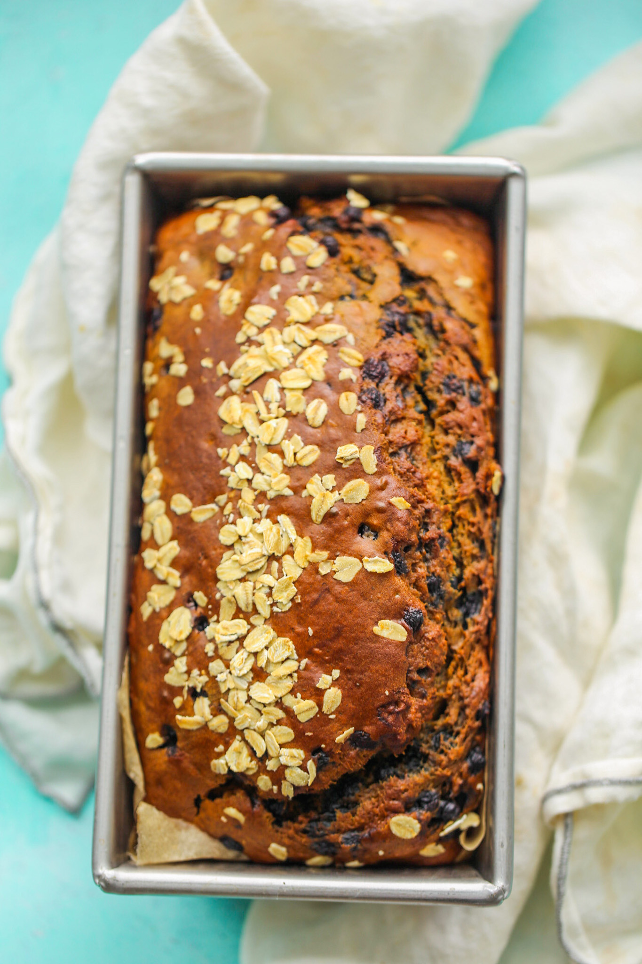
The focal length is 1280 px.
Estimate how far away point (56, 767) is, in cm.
48.8
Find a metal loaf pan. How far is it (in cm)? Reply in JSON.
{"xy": [290, 182], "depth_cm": 43.6}
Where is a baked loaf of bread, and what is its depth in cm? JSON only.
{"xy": [317, 527], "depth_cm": 39.8}
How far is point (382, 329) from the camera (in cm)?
41.4
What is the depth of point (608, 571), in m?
0.478
